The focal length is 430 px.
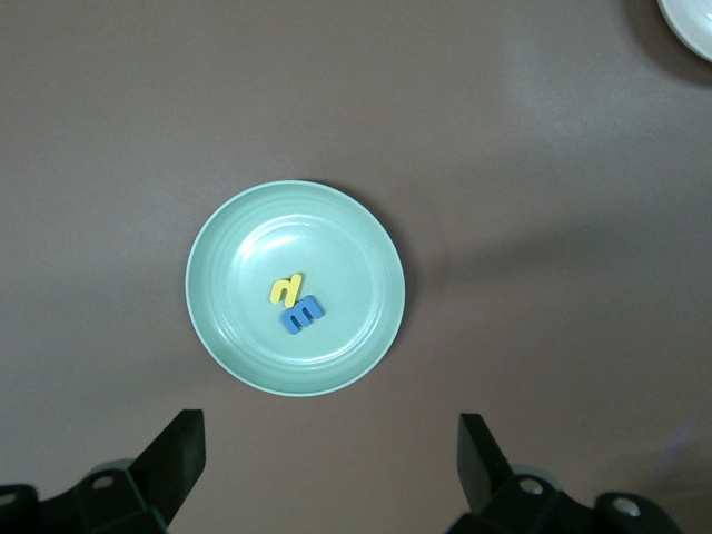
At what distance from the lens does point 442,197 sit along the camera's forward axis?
1.295 ft

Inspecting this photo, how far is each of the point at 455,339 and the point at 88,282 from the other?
14.38 inches

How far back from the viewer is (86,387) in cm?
44.4

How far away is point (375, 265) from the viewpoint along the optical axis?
39.9 cm

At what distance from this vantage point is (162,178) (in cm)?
40.2

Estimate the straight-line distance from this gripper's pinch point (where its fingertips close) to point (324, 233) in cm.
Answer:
25.6

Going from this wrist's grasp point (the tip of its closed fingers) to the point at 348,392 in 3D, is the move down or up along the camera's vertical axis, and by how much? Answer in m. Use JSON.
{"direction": "down", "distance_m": 0.059}

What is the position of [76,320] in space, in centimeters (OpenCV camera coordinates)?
(-28.5, 5.0, 43.1)

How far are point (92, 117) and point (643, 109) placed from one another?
0.496 metres

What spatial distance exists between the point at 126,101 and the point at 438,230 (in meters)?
0.310

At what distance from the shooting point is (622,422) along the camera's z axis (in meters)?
0.427

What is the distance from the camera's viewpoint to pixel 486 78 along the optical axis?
1.231 ft

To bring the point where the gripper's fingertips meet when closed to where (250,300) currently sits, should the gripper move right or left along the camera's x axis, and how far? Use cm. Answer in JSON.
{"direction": "left", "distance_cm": 9.4}

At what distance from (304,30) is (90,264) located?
300 millimetres

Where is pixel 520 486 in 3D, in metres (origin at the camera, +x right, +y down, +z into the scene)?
(0.039, 0.053, 0.105)

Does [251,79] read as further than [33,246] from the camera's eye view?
No

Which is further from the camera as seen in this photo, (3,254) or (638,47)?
(3,254)

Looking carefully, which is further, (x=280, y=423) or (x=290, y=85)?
(x=280, y=423)

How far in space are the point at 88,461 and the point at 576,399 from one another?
1.684ft

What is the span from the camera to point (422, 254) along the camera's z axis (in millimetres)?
405

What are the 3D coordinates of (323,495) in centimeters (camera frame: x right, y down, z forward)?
(-3.9, 23.8, 45.5)

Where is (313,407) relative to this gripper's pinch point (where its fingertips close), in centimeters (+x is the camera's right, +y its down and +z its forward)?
(-3.7, 7.6, 27.3)

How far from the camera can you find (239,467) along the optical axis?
0.453 metres

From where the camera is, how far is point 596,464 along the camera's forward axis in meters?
0.436

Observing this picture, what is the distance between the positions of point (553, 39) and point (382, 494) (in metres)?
0.465
